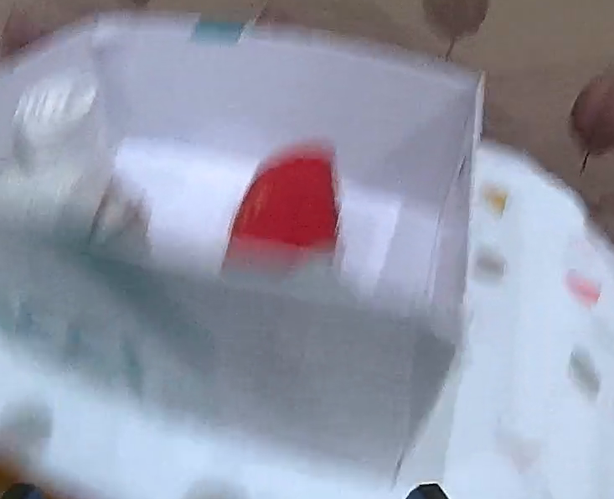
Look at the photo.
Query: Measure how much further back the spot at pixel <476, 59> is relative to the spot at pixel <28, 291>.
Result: Close to 20.8 cm.
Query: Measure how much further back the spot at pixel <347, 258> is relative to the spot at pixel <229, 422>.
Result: Close to 11.6 cm.
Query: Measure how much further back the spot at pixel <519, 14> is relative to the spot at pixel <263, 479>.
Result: Close to 15.3 cm.
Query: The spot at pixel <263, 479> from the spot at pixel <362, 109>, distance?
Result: Close to 25.0 cm.
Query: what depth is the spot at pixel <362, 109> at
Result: Approximately 35.2 cm.
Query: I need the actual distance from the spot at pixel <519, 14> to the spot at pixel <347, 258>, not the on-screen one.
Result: roughly 25.5 cm
